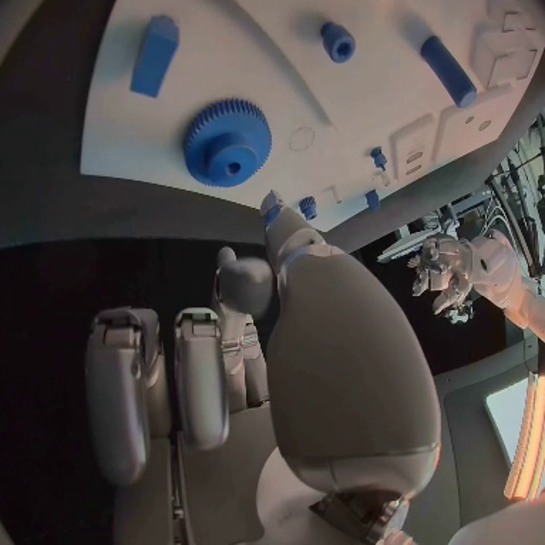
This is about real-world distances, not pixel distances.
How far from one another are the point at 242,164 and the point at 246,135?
15 mm

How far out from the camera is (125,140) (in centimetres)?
8.7

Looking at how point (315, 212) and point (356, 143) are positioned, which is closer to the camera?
point (356, 143)

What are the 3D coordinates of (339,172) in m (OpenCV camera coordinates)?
(0.078, -0.095, 0.208)

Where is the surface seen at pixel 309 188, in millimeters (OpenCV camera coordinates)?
(44, -81, 221)

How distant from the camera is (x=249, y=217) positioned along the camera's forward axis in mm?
245

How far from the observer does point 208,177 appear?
120 millimetres

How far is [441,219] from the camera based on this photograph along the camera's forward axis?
3.893 feet

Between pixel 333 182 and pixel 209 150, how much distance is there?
166 mm

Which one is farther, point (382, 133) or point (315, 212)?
point (315, 212)

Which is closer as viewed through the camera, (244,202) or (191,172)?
(191,172)

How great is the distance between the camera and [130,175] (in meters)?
0.11

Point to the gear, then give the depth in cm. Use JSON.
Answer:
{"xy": [228, 143], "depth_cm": 10.5}

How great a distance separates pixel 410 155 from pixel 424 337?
3.01 metres

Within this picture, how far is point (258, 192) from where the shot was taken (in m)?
0.20

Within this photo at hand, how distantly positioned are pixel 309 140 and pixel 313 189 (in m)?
0.08

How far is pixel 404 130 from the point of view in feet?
0.50

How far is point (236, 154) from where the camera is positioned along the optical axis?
0.11 metres
